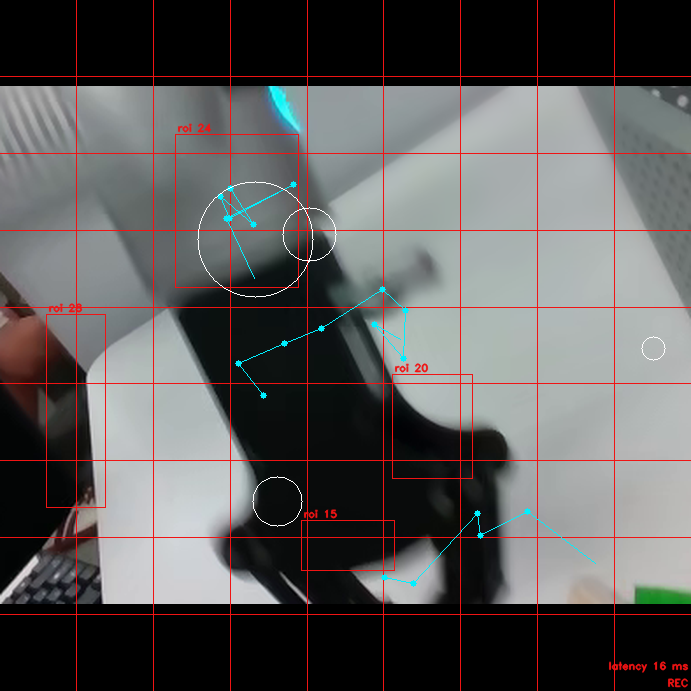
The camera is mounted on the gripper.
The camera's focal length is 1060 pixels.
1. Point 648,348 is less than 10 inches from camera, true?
No.
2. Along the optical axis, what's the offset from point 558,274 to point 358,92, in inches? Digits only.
8.1
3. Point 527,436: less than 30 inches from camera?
Yes.
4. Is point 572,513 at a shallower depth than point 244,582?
Yes.
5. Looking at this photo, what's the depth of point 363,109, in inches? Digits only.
30.2
